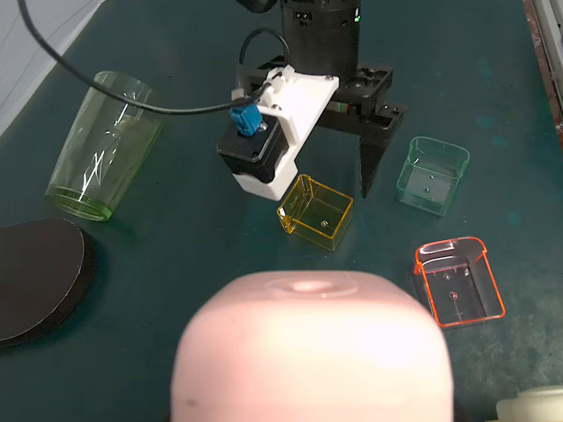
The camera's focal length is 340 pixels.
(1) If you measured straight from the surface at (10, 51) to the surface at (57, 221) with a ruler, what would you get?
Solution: Best guess: 32 centimeters.
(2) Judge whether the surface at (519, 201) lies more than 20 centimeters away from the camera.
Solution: Yes.
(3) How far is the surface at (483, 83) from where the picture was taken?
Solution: Looks like 37 centimeters.
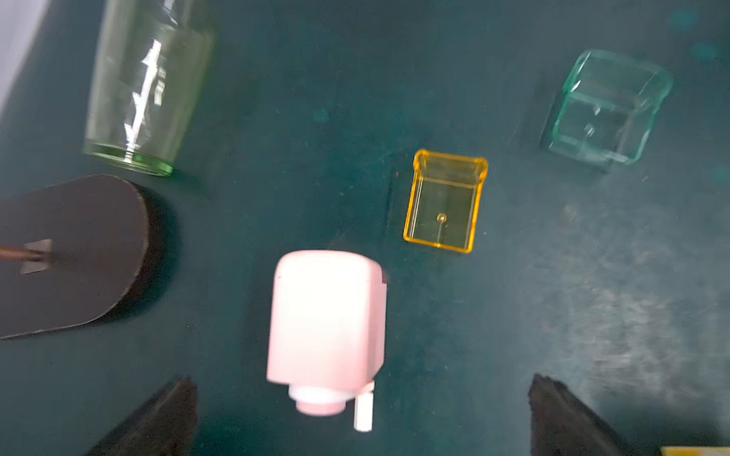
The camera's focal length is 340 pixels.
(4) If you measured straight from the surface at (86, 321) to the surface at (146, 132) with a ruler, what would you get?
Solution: Best guess: 15 centimeters.
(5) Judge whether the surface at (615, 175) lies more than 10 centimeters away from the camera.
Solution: Yes.
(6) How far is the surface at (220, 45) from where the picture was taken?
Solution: Looks like 33 centimeters.
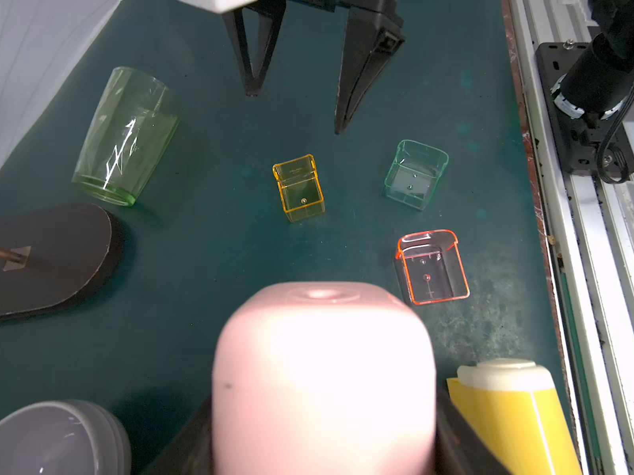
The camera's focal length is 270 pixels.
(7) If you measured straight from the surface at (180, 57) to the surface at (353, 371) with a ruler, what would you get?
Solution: Best guess: 55 centimeters.
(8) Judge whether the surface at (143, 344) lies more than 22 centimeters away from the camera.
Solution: Yes.
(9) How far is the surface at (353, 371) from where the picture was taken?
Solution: Looks like 7 centimeters.
